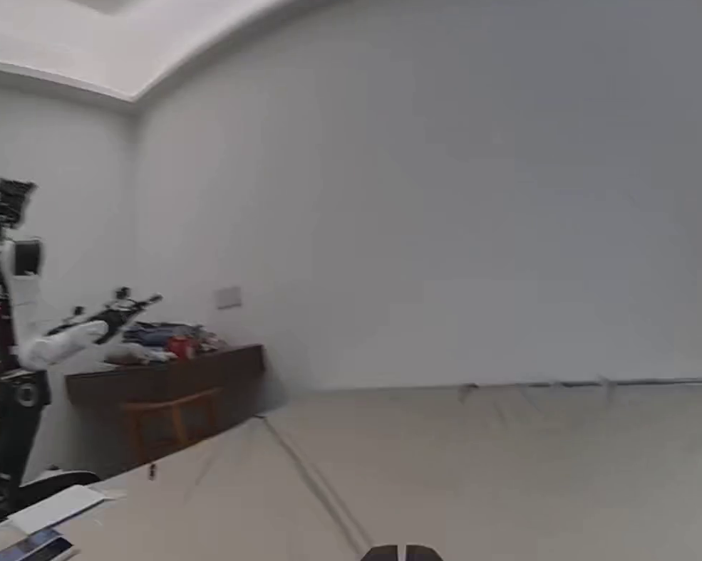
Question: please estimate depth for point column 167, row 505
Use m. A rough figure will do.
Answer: About 0.7m

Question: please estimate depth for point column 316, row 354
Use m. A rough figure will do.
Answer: About 1.7m

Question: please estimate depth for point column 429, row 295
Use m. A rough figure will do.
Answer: About 1.5m

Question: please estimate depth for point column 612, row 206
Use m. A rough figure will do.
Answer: About 1.2m

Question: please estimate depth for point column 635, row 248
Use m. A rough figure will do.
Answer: About 1.2m

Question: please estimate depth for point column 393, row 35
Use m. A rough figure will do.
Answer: About 1.6m

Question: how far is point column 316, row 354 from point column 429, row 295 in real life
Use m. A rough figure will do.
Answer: About 0.6m

